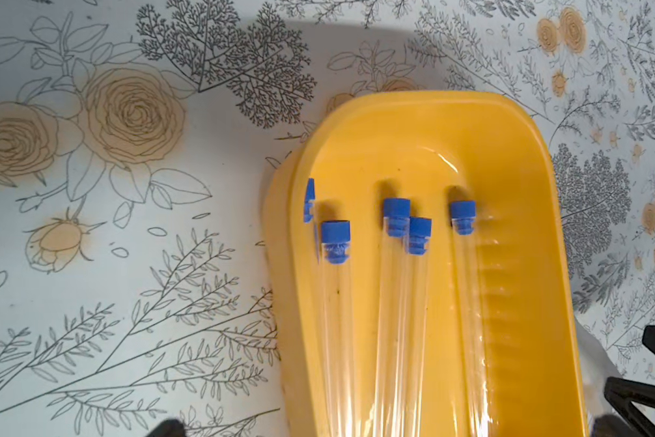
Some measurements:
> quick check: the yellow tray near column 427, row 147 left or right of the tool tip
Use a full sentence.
With the gripper as reference, the yellow tray near column 427, row 147 sits to the right.
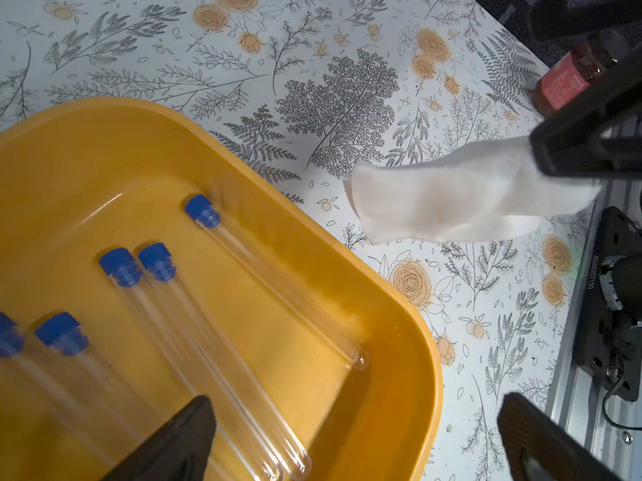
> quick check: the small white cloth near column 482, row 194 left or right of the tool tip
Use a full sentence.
With the gripper as reference, the small white cloth near column 482, row 194 sits to the right.
